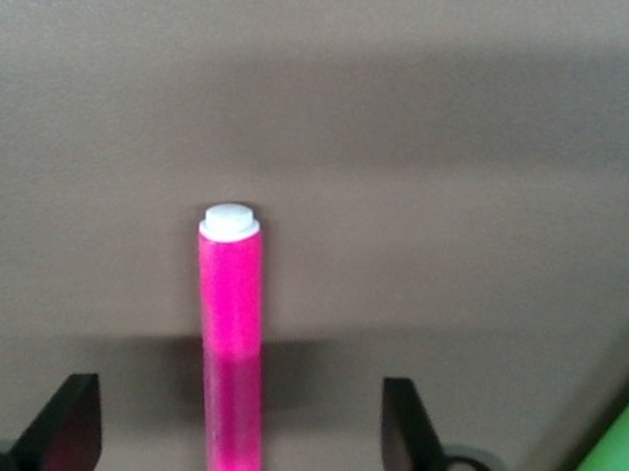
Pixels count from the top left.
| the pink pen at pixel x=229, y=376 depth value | 164 mm. |
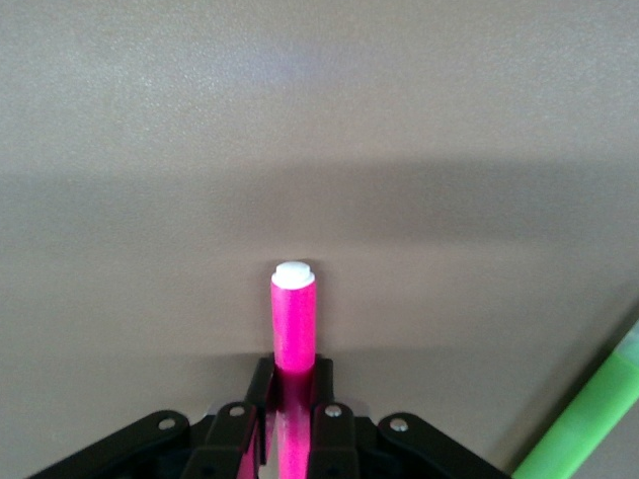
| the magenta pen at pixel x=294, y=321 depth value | 136 mm. |
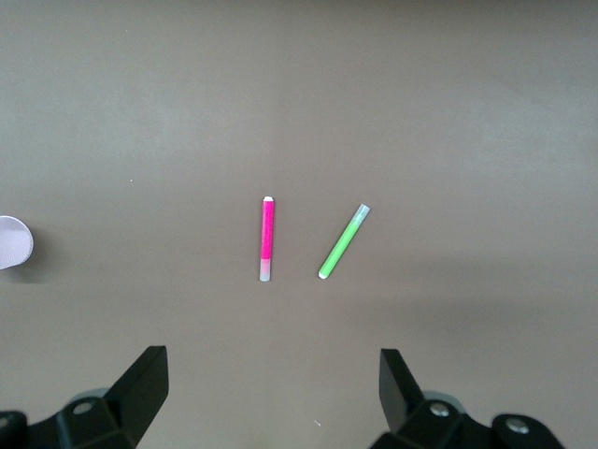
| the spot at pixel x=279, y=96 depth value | 543 mm. |
